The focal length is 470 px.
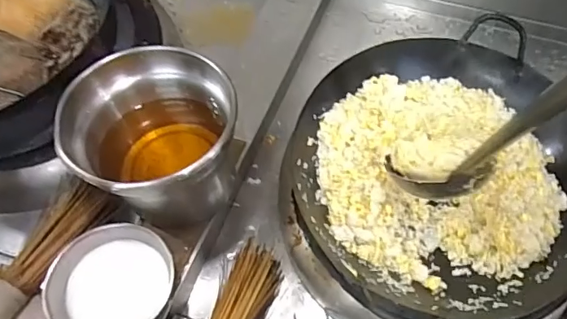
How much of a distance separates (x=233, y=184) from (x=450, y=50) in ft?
1.419

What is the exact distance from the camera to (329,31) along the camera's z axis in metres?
1.069

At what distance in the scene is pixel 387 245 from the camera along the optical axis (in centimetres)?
64.4

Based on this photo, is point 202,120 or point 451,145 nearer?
point 451,145

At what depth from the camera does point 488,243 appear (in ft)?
2.092

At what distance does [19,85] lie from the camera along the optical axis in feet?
2.651

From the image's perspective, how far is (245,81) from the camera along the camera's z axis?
3.049 feet

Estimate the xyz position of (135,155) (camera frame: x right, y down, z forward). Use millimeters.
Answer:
(-236, -6, 798)

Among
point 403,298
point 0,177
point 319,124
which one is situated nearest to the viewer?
point 403,298

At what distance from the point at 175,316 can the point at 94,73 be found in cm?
36.9

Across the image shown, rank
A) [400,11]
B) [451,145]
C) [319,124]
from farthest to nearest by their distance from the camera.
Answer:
[400,11] → [319,124] → [451,145]

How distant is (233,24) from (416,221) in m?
0.654

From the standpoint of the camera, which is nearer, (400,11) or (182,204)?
(182,204)

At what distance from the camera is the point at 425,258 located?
0.650m

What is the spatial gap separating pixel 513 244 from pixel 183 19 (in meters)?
0.867

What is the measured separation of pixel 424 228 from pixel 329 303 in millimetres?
183

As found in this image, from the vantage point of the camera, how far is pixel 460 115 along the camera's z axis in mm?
722

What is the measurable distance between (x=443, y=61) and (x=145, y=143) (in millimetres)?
507

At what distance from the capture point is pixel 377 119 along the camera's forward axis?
720 millimetres

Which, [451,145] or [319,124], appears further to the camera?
[319,124]

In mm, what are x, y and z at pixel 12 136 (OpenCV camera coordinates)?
(-423, -35, 802)

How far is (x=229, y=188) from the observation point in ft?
2.734

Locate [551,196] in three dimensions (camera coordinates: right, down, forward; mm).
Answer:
(385, 52, 635)
